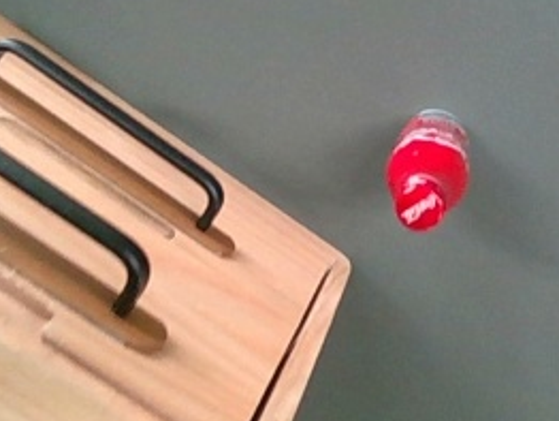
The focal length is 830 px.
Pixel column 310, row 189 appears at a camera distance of 649mm.
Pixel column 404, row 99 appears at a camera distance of 616mm.
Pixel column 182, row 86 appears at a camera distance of 649mm.
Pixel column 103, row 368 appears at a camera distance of 351mm.
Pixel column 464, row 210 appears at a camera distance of 629mm.
